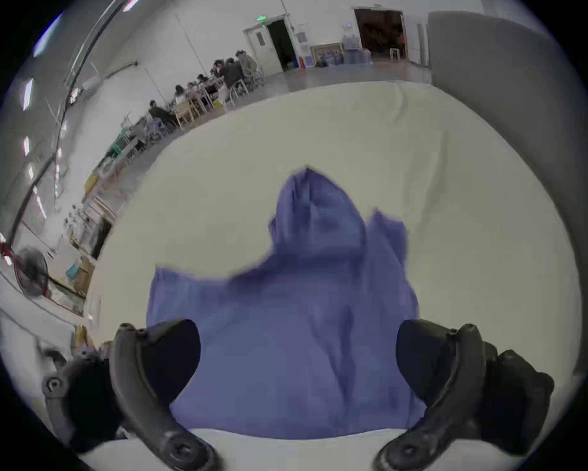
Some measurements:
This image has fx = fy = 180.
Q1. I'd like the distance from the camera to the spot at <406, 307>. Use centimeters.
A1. About 19.8 centimeters from the camera.

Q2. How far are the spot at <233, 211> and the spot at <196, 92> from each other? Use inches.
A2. roughly 218.2 inches

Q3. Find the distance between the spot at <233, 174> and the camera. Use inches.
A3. That's 19.7 inches.

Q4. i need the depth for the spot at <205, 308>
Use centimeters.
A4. 28.7 centimeters, roughly.

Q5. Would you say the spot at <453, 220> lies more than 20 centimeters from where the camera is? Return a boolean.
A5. true

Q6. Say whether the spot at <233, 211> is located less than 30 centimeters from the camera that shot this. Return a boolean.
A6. false

